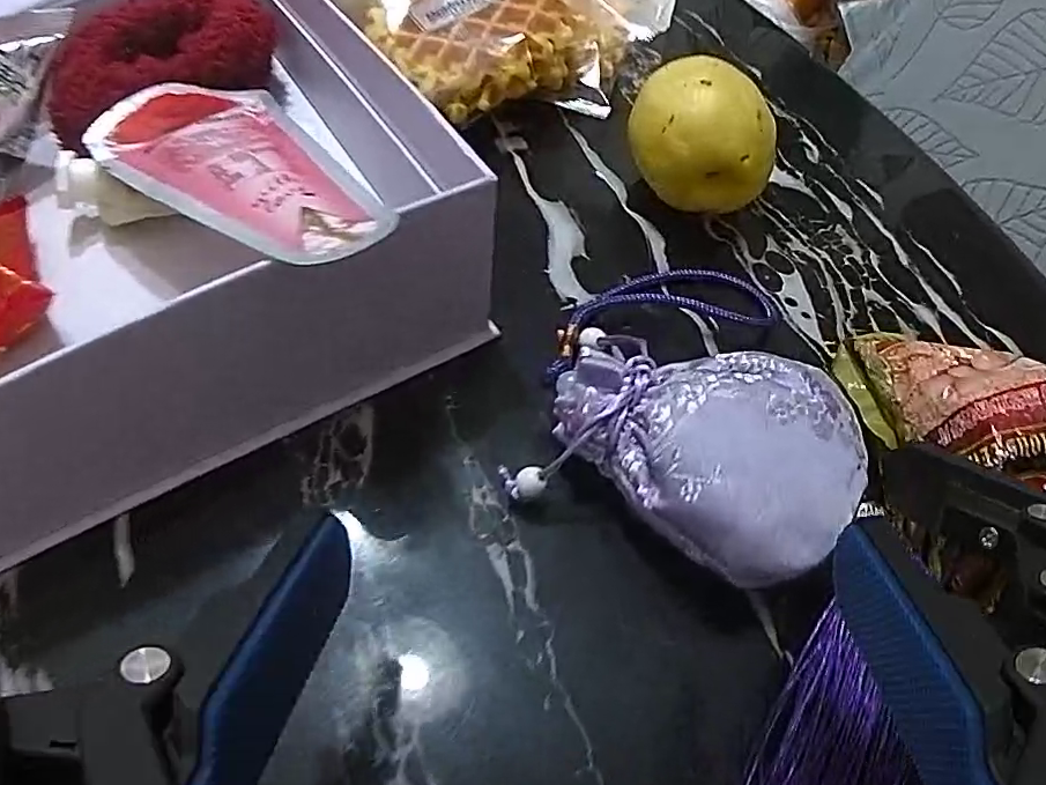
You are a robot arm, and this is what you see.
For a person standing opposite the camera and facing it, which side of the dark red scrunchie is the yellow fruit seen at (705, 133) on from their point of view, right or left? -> left
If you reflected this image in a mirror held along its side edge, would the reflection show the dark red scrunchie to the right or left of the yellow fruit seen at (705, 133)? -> right
